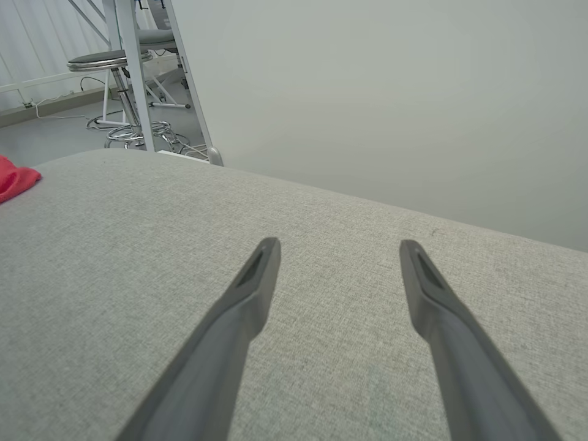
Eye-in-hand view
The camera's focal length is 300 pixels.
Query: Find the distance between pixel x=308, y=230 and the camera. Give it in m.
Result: approximately 0.258 m
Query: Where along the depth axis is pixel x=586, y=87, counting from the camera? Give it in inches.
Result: approximately 11.3 in
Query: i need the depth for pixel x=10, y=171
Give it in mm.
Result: approximately 396 mm
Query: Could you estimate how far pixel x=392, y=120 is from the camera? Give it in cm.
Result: approximately 45.6 cm
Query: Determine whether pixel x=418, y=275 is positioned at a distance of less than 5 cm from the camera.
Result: no
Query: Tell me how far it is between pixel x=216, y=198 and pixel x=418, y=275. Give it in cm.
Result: approximately 27.1 cm
